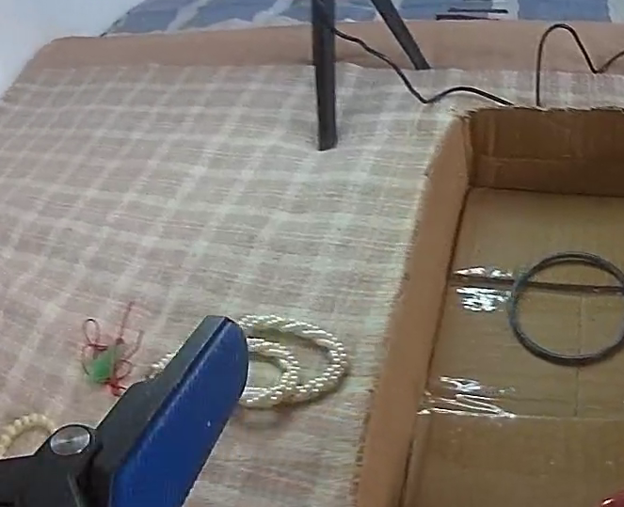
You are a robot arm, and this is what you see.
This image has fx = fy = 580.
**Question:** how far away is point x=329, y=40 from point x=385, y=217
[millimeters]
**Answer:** Point x=385, y=217 and point x=329, y=40 sit about 156 mm from each other.

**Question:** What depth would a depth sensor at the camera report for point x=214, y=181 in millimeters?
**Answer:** The distance between the lens and point x=214, y=181 is 458 mm.

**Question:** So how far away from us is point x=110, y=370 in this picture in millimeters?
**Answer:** Point x=110, y=370 lies at roughly 350 mm from the camera.

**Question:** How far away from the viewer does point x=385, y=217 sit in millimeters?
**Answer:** In this image, the depth of point x=385, y=217 is roughly 386 mm.

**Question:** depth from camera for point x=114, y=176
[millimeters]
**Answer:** Point x=114, y=176 sits 494 mm from the camera.

